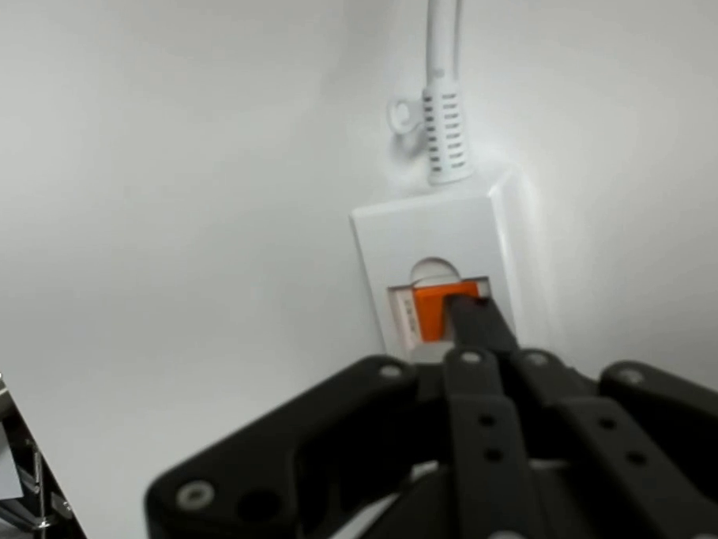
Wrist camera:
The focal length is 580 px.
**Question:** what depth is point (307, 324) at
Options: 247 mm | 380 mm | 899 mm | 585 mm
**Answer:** 247 mm

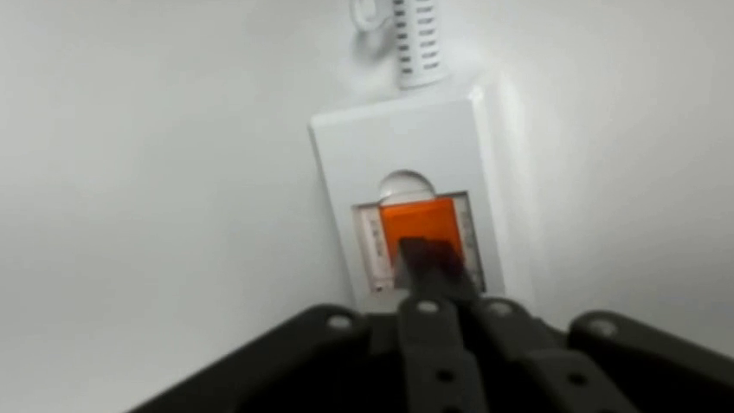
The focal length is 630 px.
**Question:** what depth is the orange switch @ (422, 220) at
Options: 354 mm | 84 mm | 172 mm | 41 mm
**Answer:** 172 mm

